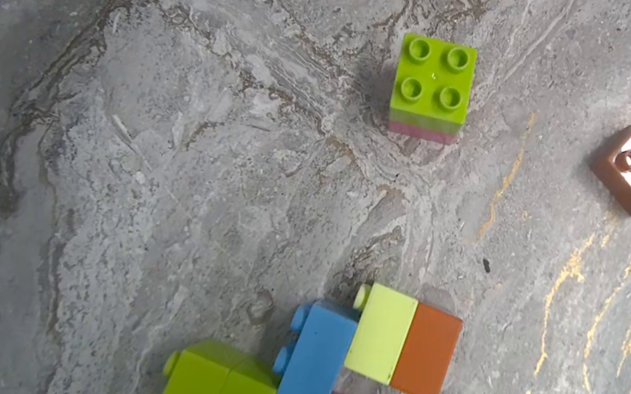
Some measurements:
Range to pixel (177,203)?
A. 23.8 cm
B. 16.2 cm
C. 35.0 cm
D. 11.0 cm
A
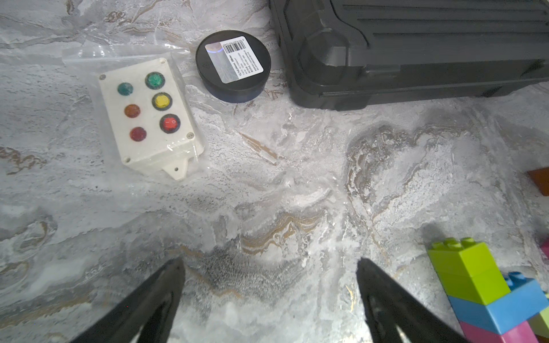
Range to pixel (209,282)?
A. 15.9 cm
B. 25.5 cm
A
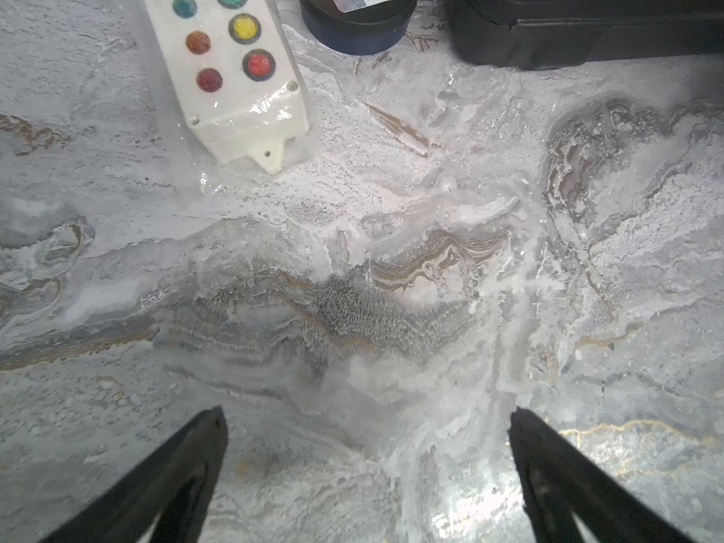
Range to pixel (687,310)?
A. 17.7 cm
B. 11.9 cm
A
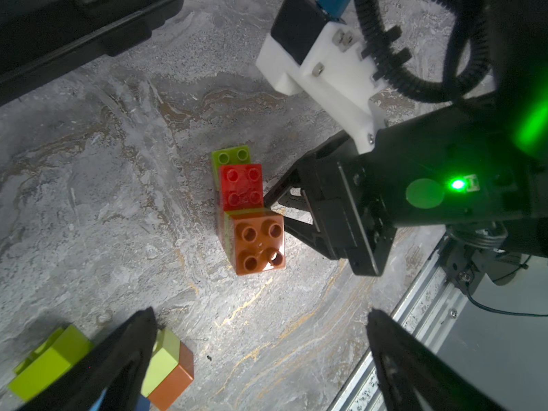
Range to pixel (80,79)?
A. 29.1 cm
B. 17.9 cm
B
